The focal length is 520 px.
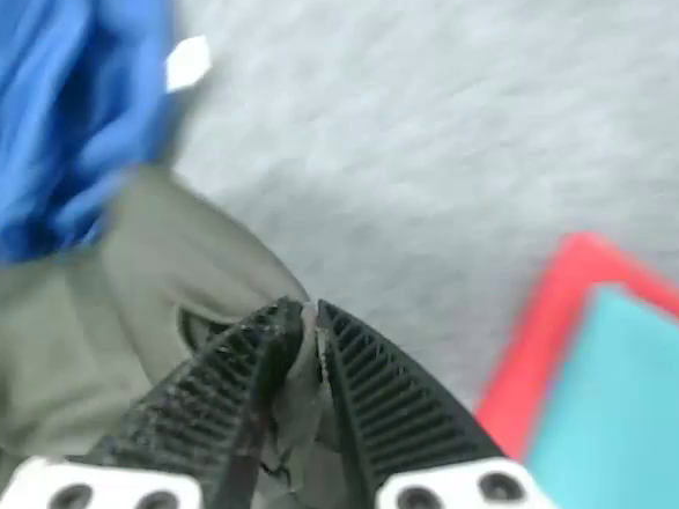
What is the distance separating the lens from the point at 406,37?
234mm

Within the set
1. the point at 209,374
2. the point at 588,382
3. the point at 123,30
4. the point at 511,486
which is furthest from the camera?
the point at 123,30

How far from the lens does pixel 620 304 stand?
0.645 ft

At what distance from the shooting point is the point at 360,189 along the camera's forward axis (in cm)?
23.3

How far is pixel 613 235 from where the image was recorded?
0.24 metres

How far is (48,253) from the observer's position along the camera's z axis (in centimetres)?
21.6

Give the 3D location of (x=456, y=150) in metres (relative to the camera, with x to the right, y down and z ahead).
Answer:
(0.052, -0.046, 0.234)

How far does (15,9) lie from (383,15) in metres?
0.15

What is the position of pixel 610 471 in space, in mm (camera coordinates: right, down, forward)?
(90, 72, 177)

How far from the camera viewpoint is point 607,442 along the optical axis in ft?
0.59

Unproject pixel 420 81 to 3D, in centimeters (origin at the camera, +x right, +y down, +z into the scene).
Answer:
(3.6, -7.7, 23.4)

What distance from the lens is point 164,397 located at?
0.10 meters

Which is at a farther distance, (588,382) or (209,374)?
(588,382)

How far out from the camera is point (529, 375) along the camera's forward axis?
0.686 ft

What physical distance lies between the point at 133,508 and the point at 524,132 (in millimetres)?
217

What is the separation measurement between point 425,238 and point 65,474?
179 mm

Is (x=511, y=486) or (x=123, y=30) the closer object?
(x=511, y=486)

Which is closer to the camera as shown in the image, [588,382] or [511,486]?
[511,486]

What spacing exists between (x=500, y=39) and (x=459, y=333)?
0.436 ft

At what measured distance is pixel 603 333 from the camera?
0.635ft

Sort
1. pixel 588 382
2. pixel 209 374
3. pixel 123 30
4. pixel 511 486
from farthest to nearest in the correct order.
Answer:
pixel 123 30 > pixel 588 382 > pixel 209 374 > pixel 511 486

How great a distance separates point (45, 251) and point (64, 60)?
0.08 metres

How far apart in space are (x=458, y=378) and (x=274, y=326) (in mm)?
136
